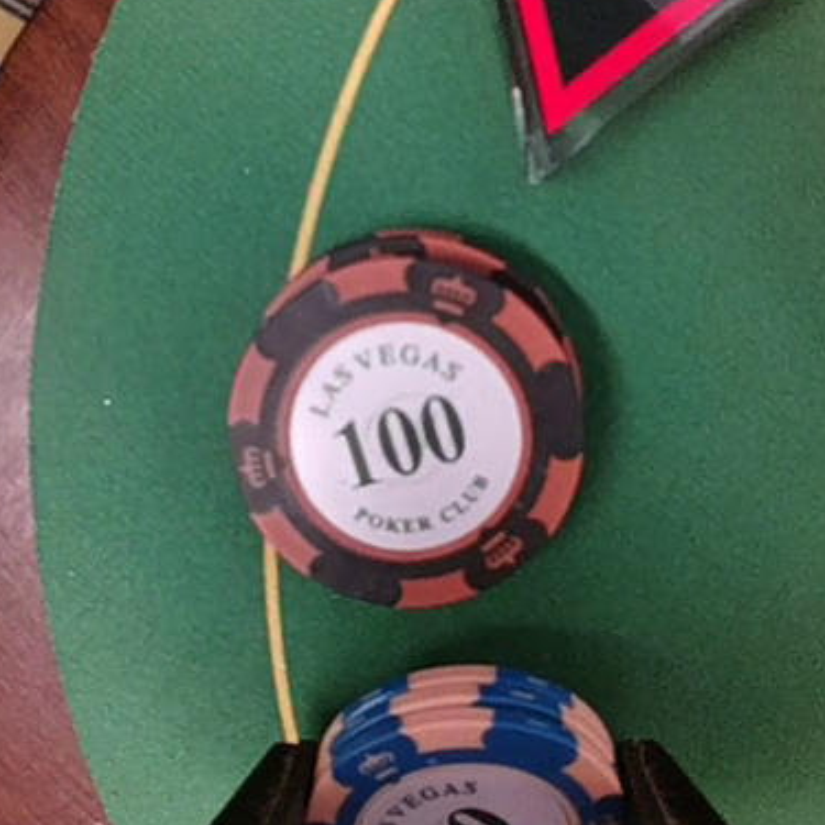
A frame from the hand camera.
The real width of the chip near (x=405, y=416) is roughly 40 mm.
